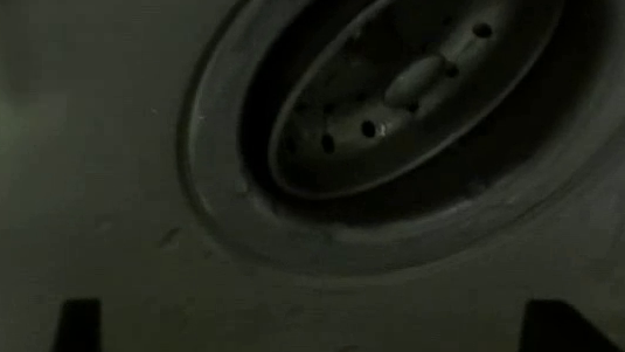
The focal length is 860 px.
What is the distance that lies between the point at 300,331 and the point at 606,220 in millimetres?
90

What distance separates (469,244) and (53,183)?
0.12 meters

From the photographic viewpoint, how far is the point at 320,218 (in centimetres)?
23.1

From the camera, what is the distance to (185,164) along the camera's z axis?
20.0 cm

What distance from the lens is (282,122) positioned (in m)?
0.20

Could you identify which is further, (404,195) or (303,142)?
(404,195)

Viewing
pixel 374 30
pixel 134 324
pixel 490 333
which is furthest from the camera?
pixel 490 333

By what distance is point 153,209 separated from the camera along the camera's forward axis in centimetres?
20.3

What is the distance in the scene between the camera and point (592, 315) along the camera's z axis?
11.40 inches

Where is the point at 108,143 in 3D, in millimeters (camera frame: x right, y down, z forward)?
(-45, -7, 184)

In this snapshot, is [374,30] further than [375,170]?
No

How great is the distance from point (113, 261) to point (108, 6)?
0.07 metres

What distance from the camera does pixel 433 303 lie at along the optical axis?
0.26m

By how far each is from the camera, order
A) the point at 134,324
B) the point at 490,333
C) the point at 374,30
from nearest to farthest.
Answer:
the point at 374,30, the point at 134,324, the point at 490,333

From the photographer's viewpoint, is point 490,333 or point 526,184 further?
point 490,333

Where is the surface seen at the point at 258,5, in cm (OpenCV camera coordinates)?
(-1.1, -3.4, 17.7)

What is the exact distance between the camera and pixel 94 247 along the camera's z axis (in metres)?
0.20

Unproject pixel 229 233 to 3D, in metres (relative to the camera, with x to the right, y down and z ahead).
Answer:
(-0.021, 0.015, 0.218)

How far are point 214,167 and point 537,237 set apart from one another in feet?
0.34

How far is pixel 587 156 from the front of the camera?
0.787ft

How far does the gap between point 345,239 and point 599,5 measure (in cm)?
8.1

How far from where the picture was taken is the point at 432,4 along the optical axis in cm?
19.8

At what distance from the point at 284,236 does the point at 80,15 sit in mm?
89
